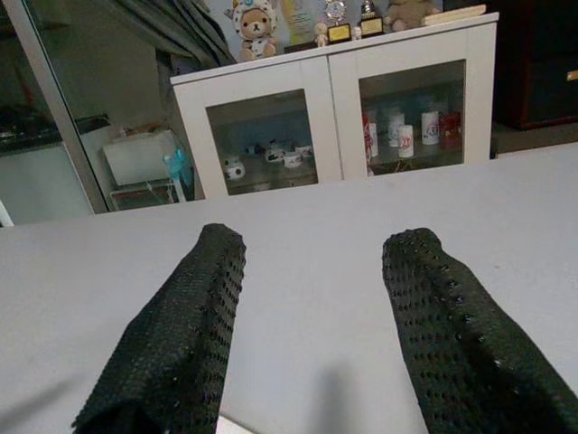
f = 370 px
- the spot at pixel (341, 148) distance to camera (inches): 36
- camera-to-spot at pixel (456, 123) distance (inches): 35
- Euclidean the spot at pixel (453, 149)–the spot at pixel (256, 96) (inches): 20
